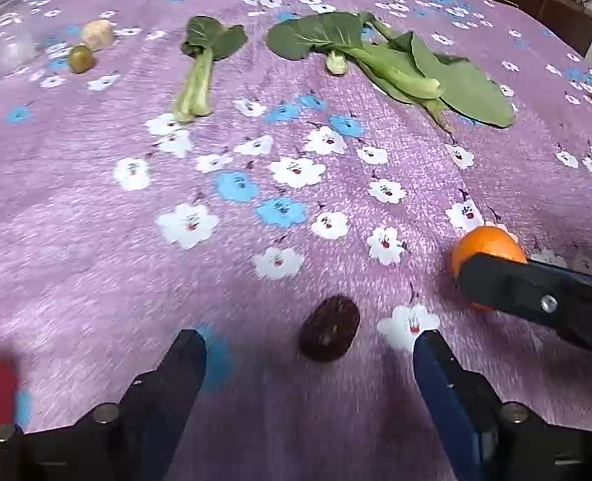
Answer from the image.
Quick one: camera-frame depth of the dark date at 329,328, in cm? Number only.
13.5
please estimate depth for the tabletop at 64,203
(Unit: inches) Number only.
6.8
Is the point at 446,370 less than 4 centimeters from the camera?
no
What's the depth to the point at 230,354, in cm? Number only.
13.9
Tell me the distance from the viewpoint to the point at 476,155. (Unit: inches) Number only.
8.9
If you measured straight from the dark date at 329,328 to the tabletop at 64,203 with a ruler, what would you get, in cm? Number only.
14.9
